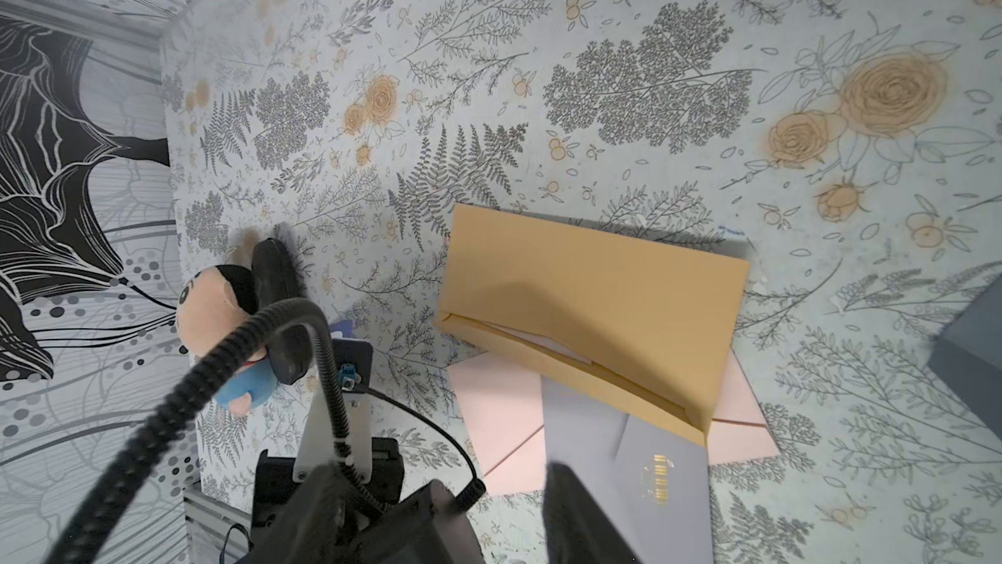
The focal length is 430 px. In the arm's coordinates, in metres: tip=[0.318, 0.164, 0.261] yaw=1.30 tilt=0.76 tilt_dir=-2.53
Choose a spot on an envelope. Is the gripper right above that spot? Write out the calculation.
Envelope: pixel (638, 302)
Spot straight below the gripper: (649, 326)
Error right in the image ~ -0.007 m
Error up in the image ~ 0.015 m
Image right, in the arm's axes = (cos(yaw), sin(yaw)) = (cos(1.30), sin(1.30)) = (0.267, 0.964)
Image up, in the arm's axes = (-sin(yaw), cos(yaw)) = (-0.964, 0.267)
Move = error right * image right + error up * image up = -0.007 * (0.267, 0.964) + 0.015 * (-0.964, 0.267) = (-0.016, -0.003) m
New position = tip + move = (0.318, 0.164) + (-0.016, -0.003) = (0.302, 0.161) m
Distance to move = sqrt((-0.016)**2 + (-0.003)**2) = 0.016 m
Lined up (within 0.02 m)? 0.016 < 0.02, so yes
